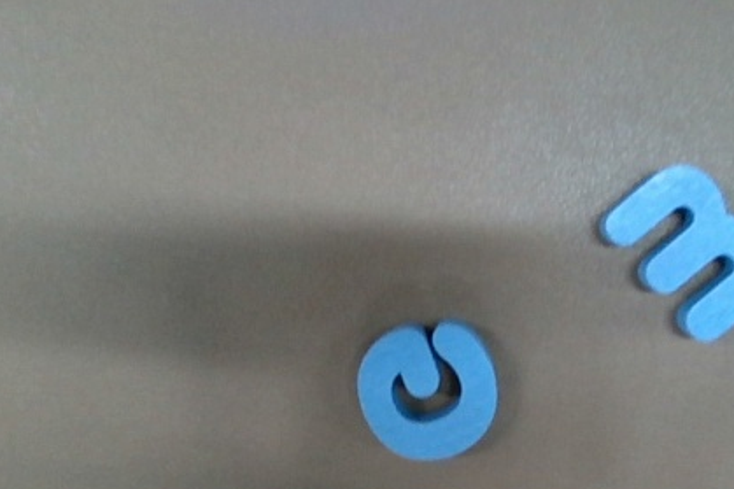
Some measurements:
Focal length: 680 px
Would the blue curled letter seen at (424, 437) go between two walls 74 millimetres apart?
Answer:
yes
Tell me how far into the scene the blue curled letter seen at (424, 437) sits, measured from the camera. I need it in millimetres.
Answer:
The z-distance from the camera to the blue curled letter seen at (424, 437) is 154 millimetres.
